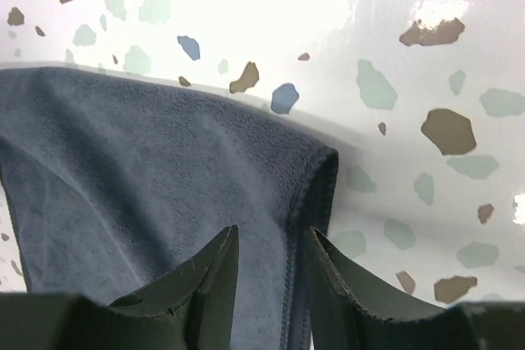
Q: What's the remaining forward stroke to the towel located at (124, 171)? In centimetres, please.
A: roughly 6.9 centimetres
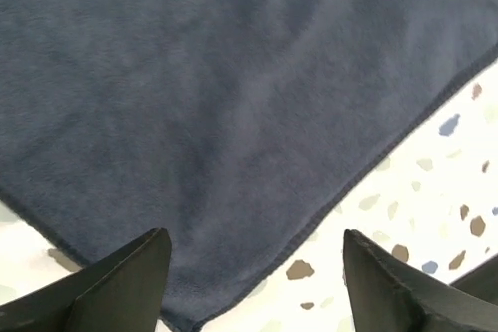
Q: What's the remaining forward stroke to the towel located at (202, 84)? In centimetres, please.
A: roughly 9.0 centimetres
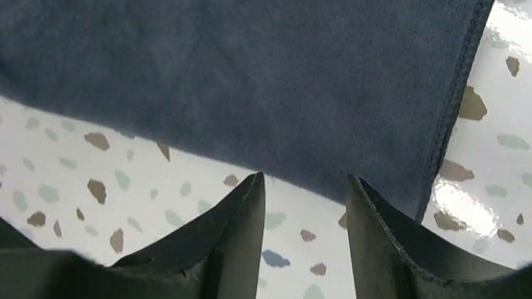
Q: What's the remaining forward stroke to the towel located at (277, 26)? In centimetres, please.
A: roughly 11.5 centimetres
